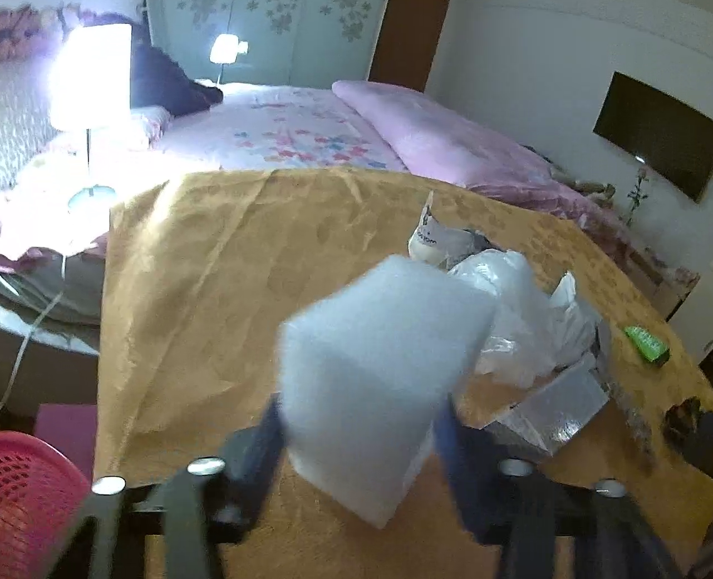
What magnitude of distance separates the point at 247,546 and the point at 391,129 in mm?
1108

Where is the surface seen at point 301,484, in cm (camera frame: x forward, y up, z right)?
(12.3, -7.9, -2.2)

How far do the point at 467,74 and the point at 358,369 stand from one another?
157.89 inches

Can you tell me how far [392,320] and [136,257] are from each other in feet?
0.717

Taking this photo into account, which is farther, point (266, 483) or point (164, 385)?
point (164, 385)

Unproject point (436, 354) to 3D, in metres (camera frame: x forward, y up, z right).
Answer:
(0.091, -0.018, 0.022)

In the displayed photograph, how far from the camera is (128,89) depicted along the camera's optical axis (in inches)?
17.36

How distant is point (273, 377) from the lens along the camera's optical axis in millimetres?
160

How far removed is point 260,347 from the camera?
17.2cm

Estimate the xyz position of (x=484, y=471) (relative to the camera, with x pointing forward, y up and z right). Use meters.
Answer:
(0.069, -0.042, 0.030)

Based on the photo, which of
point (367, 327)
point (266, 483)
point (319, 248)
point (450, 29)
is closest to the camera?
point (266, 483)

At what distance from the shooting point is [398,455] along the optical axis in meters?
0.090

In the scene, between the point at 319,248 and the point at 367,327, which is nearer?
the point at 367,327

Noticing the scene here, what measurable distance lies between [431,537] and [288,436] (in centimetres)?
7.6

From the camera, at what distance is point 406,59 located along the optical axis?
3.214 meters

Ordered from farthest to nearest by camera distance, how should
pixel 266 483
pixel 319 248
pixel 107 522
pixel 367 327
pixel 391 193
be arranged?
pixel 391 193 → pixel 319 248 → pixel 367 327 → pixel 266 483 → pixel 107 522

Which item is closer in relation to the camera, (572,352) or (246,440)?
(246,440)

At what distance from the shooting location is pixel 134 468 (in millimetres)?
106

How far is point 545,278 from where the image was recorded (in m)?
0.314

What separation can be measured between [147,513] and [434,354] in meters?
0.085

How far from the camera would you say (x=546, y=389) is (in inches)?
6.05

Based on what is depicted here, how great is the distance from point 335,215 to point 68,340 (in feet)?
1.814

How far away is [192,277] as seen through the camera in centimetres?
19.9
